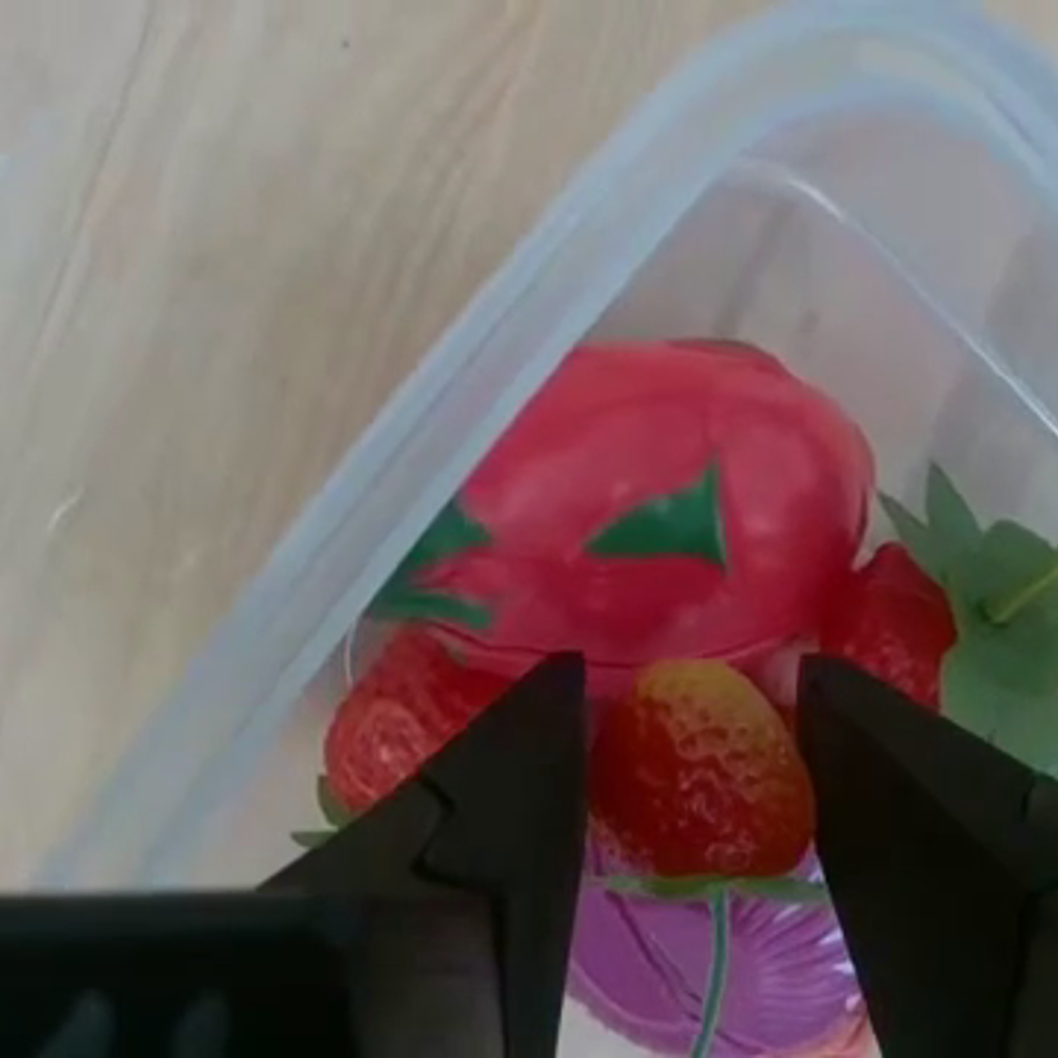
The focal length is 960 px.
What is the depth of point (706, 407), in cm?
12.2
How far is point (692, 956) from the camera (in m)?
0.133
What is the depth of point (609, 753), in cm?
10.3
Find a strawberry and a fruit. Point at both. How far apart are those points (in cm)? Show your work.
Strawberry: at (886, 630), depth ≈ 12.2 cm
Fruit: at (703, 806), depth ≈ 9.9 cm
Gap across the image ≈ 3.0 cm
Depth gap = 12.2 - 9.9 = 2.3 cm
Straight-line distance = √(gap across the image² + depth gap²) = √(3.0² + 2.3²) = 3.8 cm
